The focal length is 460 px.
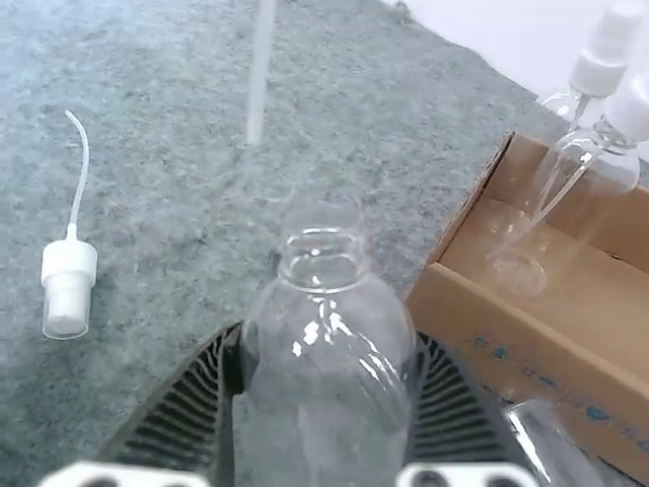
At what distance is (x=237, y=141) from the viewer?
306 millimetres

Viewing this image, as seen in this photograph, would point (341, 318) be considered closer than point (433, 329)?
Yes

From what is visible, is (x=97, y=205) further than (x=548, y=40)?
No

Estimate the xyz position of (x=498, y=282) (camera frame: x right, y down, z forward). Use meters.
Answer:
(0.093, 0.021, 0.258)

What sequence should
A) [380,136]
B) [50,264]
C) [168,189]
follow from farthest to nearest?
1. [380,136]
2. [168,189]
3. [50,264]

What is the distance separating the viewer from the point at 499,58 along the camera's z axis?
494 millimetres

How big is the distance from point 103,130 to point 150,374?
170mm

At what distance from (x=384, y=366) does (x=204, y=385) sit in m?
0.042

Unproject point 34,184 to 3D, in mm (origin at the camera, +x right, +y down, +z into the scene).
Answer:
(-165, -33, 253)

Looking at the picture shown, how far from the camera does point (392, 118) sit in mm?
367

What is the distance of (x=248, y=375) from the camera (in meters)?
0.115

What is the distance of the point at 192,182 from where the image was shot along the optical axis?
275 mm

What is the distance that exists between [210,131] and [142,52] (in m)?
0.106

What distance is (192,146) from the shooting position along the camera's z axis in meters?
0.295

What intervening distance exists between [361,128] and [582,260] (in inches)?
6.98

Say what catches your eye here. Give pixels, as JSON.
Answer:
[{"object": "uncapped clear bottle", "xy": [323, 260]}]

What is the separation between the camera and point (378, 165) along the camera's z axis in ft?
1.056

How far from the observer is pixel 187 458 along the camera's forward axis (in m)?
0.082
